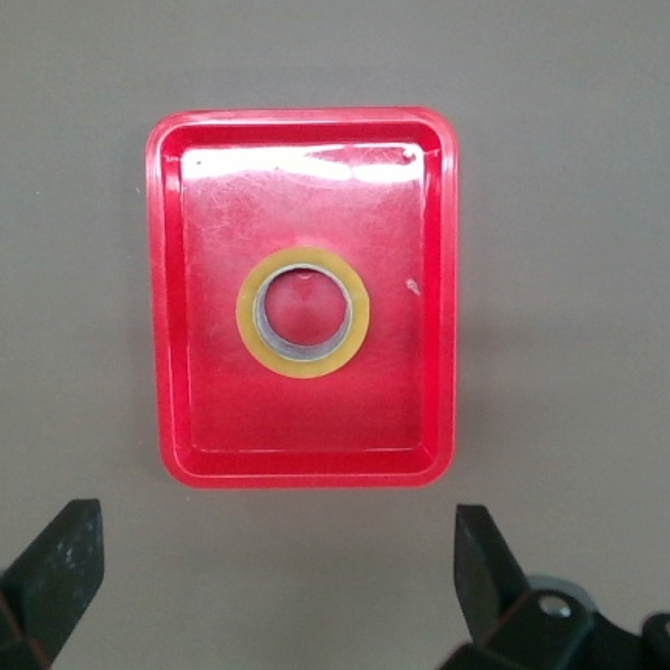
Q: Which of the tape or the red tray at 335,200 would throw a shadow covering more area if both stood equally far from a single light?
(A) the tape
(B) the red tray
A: B
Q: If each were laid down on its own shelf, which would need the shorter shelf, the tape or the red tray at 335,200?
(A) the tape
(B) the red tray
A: A
